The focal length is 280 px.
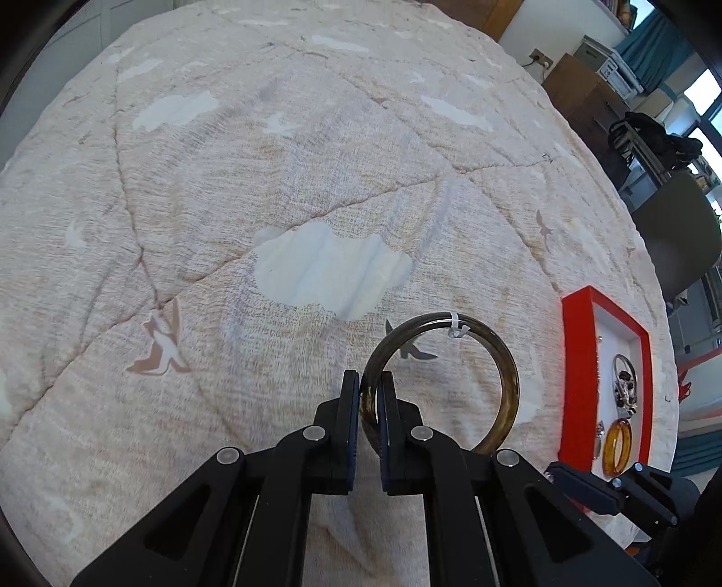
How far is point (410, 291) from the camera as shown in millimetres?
176

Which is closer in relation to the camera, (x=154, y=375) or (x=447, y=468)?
(x=447, y=468)

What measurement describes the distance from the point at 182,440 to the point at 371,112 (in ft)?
1.08

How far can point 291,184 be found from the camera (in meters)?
0.18

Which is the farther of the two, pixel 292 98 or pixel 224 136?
pixel 292 98

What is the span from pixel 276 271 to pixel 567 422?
0.25 meters

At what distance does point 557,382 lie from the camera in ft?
0.63

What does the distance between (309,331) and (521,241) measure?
0.21 meters

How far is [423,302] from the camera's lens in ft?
0.58

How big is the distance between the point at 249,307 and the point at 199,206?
85mm

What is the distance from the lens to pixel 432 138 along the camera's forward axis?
10.26 inches

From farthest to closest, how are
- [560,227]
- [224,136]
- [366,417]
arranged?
[560,227]
[224,136]
[366,417]

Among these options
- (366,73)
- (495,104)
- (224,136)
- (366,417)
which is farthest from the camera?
(495,104)

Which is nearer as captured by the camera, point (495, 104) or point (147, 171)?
point (147, 171)

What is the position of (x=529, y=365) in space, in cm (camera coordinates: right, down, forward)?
(12.5, 4.4, 18.5)

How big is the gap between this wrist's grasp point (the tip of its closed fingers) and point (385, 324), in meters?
0.04

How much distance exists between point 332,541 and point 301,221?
198mm

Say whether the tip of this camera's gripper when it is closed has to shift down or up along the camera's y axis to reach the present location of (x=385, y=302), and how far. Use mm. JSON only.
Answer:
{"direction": "up", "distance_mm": 38}

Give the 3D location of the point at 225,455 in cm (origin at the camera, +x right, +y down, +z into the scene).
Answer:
(-4.0, 4.2, 6.4)

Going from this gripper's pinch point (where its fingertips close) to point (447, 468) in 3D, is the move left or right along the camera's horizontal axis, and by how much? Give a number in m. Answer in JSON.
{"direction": "right", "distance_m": 0.021}

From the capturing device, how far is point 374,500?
0.421 ft

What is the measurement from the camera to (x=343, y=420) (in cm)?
8.5

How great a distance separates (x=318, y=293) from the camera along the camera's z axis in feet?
0.52

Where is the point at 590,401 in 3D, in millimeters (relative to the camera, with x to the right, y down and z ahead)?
(181, 76, 163)

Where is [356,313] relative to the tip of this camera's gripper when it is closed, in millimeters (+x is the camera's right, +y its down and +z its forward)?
(-6, -32, 30)

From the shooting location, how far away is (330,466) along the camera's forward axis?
0.217 feet

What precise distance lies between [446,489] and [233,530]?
0.176 ft
